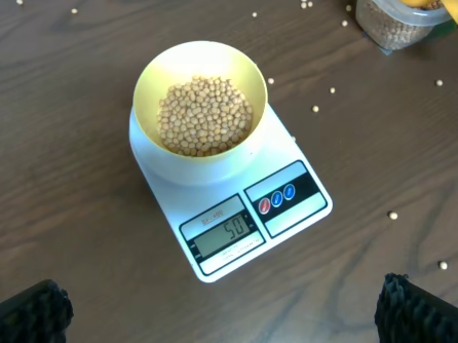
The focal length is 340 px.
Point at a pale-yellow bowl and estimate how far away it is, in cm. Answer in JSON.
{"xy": [206, 59], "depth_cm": 32.8}
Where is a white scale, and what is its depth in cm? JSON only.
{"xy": [236, 215], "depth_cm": 32.7}
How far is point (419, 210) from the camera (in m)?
0.342
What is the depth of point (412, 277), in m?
0.321
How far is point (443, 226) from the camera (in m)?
0.336
